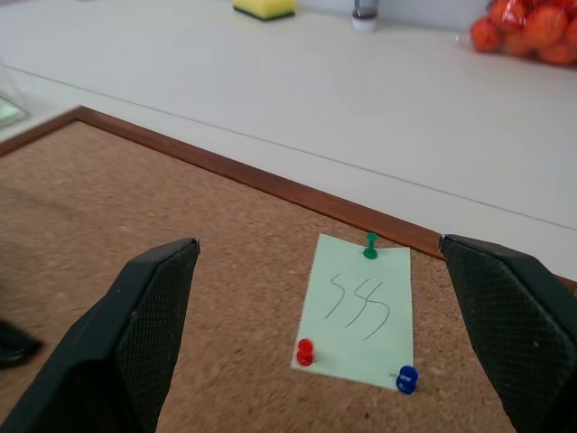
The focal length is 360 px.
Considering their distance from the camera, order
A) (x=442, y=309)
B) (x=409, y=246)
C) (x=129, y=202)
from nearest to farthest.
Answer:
(x=442, y=309) < (x=409, y=246) < (x=129, y=202)

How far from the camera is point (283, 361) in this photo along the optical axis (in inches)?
5.93

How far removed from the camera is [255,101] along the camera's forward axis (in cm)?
36.1

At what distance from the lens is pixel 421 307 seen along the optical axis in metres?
0.17

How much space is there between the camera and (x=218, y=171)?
0.25 meters

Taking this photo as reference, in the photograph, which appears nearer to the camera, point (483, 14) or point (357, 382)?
point (357, 382)

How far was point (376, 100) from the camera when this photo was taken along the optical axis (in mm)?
364

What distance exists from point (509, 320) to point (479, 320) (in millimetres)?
11

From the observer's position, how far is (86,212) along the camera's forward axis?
0.712ft

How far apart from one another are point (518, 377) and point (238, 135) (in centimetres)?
28.0

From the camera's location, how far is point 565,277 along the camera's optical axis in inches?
7.86

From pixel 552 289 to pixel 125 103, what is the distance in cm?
38.5

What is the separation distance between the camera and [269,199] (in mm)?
228

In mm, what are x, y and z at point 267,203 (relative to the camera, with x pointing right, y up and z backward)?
(-13, 8, -225)

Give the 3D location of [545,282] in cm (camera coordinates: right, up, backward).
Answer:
(4.9, -1.3, -6.8)

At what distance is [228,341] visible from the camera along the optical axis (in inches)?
6.18

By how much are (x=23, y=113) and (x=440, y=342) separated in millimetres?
401

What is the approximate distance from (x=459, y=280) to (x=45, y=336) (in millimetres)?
171

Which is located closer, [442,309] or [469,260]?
[469,260]

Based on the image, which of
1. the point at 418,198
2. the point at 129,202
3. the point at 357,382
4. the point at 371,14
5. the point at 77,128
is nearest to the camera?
the point at 357,382

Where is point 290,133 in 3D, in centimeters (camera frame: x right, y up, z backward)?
(0.2, 7.4, -31.7)

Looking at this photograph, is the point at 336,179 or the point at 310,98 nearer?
the point at 336,179
